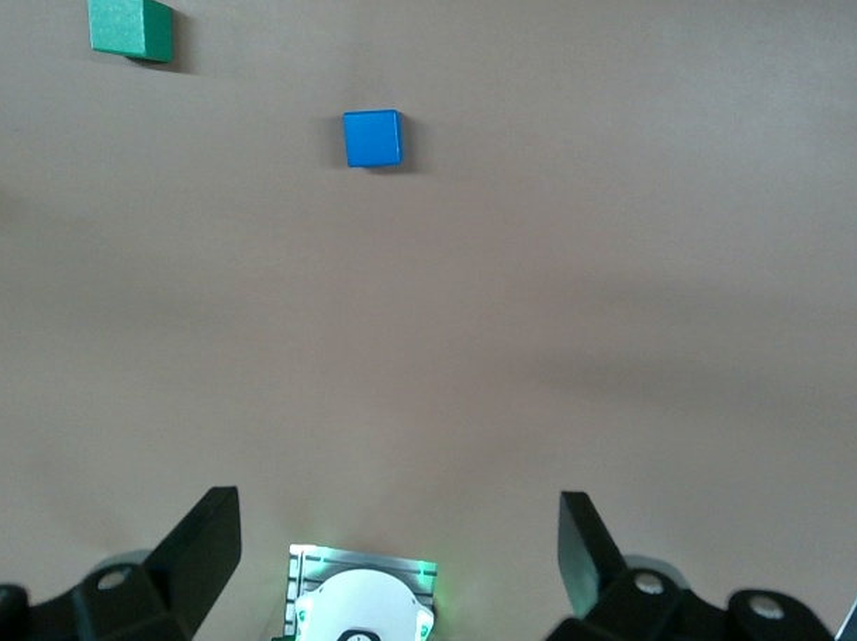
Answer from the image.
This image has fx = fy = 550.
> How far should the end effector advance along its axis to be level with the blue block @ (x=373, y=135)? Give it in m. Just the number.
0.366
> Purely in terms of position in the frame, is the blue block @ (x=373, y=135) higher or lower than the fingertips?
higher
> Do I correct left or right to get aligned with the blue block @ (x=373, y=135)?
left
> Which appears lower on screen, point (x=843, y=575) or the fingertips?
point (x=843, y=575)
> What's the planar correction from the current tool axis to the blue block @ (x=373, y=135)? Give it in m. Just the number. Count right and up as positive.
(-0.049, 0.177)
